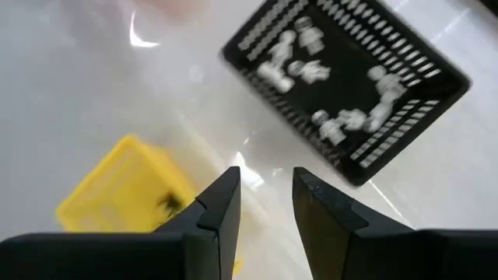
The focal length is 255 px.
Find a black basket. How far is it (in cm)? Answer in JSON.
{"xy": [342, 85], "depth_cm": 23.9}
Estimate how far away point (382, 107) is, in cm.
22.5
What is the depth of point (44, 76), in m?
0.305
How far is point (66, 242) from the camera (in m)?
0.034
